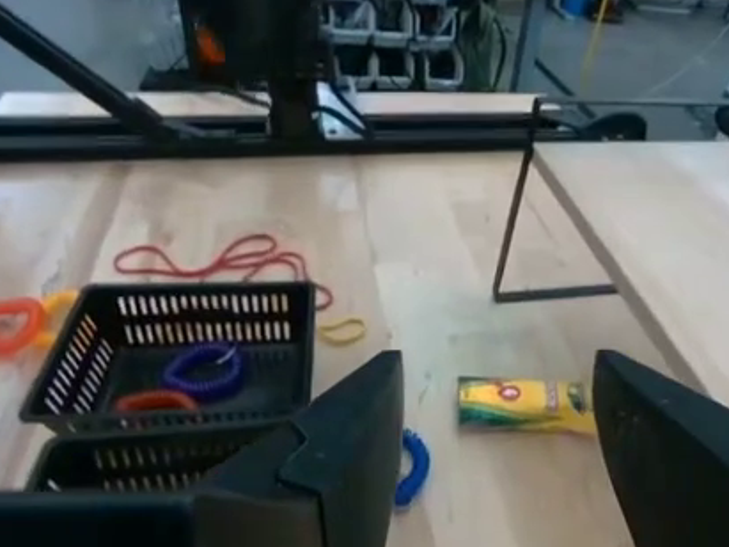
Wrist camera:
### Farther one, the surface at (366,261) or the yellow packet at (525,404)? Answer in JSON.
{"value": "surface at (366,261)"}

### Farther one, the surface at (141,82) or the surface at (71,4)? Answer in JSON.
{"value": "surface at (71,4)"}

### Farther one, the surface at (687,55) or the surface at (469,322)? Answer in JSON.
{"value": "surface at (687,55)"}

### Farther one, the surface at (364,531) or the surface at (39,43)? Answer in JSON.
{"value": "surface at (39,43)"}

